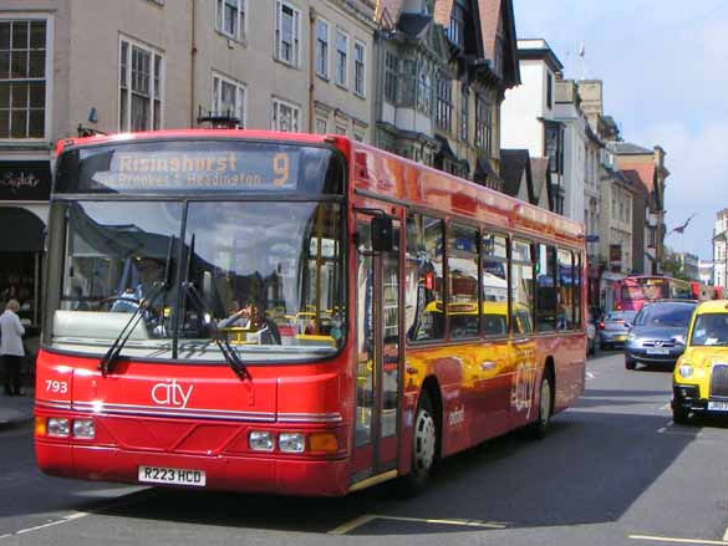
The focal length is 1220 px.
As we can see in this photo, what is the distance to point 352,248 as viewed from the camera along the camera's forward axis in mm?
9067

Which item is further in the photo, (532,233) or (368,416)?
(532,233)

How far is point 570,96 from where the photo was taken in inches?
2998

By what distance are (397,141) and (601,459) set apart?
89.1 ft

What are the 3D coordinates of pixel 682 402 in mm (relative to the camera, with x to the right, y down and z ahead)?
(4630, 1881, 17608)

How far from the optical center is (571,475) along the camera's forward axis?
1260 cm

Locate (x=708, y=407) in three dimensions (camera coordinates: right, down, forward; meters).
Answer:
(4.93, 1.92, 17.34)

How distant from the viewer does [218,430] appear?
8.71 meters

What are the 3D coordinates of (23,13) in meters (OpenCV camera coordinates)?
(-6.29, -4.80, 22.66)

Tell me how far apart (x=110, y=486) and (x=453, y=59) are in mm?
37812

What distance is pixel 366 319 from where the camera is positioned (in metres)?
9.38

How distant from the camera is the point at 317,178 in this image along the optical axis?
353 inches

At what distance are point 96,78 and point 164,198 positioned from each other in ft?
49.1

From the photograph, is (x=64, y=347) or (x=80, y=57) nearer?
(x=64, y=347)

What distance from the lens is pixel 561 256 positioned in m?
16.6

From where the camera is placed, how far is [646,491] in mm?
11678

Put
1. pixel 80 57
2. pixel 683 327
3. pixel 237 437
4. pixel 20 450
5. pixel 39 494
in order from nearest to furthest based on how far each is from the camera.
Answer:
1. pixel 237 437
2. pixel 39 494
3. pixel 20 450
4. pixel 80 57
5. pixel 683 327

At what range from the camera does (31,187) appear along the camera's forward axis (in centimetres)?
2285

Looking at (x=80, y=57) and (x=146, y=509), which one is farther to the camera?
(x=80, y=57)

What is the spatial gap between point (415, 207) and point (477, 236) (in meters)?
2.00

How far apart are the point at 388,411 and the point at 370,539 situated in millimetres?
1277

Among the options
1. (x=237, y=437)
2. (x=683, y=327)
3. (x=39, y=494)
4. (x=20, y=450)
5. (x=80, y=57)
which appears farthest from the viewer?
(x=683, y=327)

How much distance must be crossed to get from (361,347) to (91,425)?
6.78 feet
